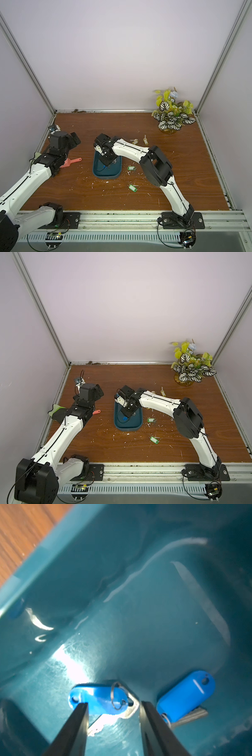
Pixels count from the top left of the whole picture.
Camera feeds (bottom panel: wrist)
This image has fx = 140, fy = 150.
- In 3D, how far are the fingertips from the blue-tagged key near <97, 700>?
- 24 millimeters.
